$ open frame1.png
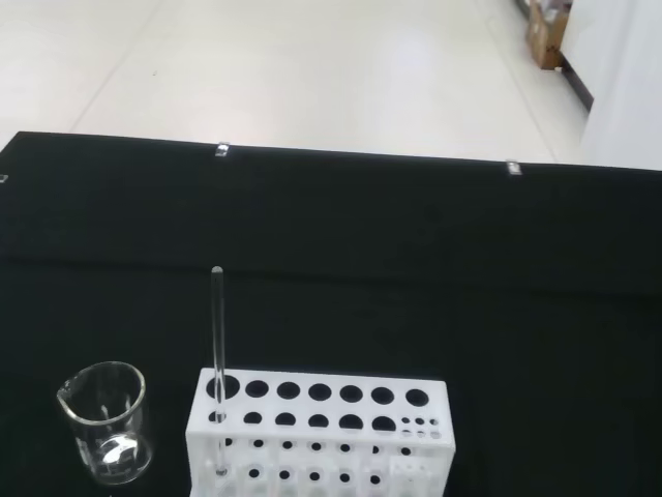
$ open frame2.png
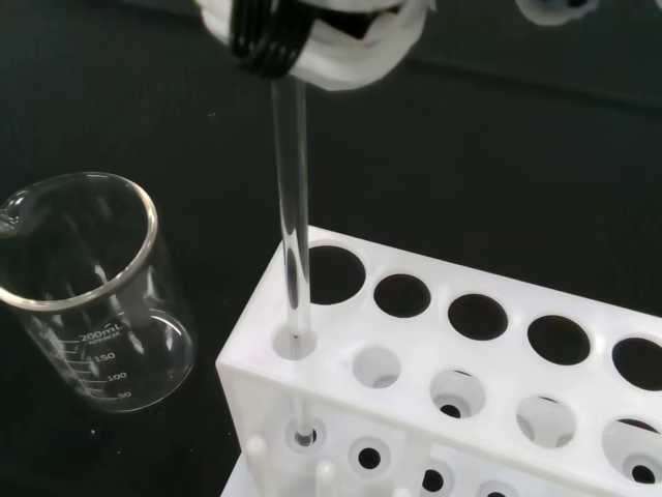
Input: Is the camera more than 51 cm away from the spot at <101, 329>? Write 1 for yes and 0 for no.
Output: 0
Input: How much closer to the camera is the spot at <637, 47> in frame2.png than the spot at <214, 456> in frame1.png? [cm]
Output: 10.4 cm
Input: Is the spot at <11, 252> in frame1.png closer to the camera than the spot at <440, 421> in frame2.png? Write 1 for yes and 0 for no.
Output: 0
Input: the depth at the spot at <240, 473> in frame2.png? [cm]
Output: 27.9 cm
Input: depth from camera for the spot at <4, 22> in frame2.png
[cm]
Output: 51.0 cm
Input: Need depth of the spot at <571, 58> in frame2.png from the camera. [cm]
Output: 46.3 cm
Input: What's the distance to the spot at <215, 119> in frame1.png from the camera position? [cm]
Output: 280.7 cm
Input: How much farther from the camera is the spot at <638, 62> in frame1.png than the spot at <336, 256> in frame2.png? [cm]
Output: 113.5 cm
